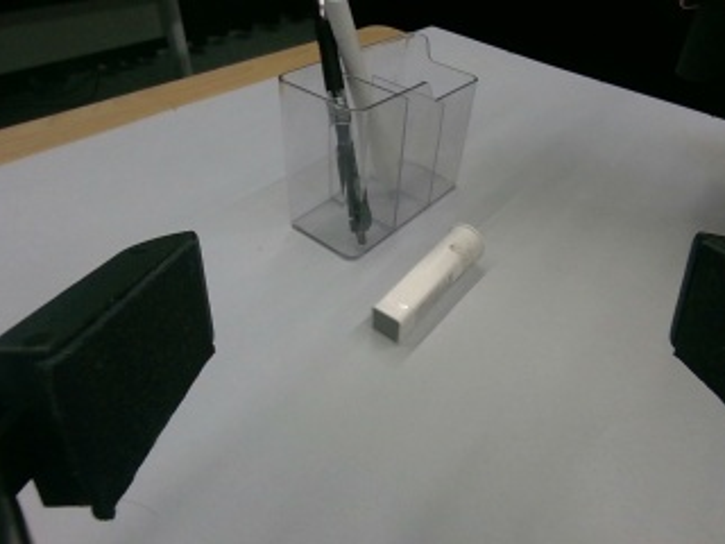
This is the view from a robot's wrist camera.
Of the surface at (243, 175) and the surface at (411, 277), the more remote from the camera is the surface at (243, 175).
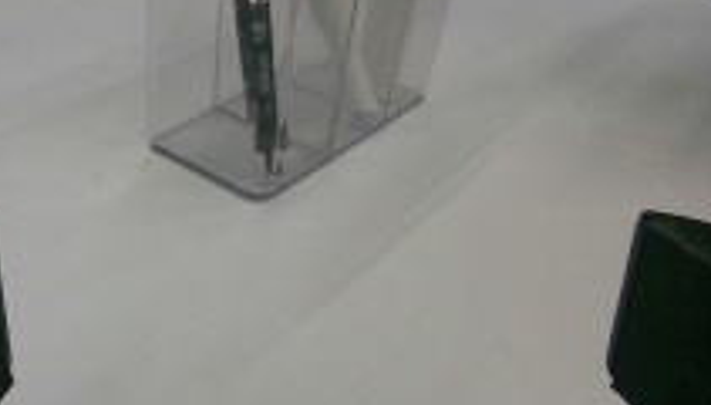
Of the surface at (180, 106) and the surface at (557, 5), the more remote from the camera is the surface at (557, 5).
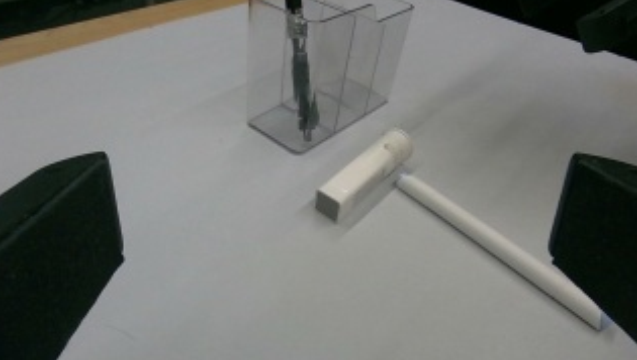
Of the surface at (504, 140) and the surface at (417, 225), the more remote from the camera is the surface at (504, 140).
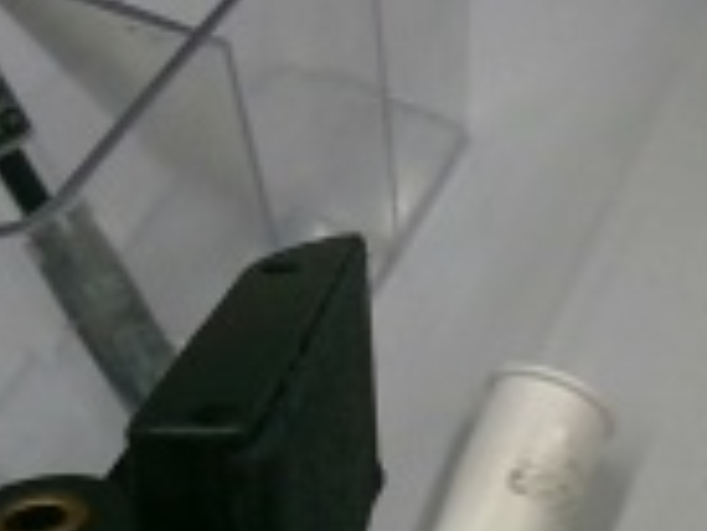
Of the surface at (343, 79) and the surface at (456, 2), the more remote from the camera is the surface at (456, 2).
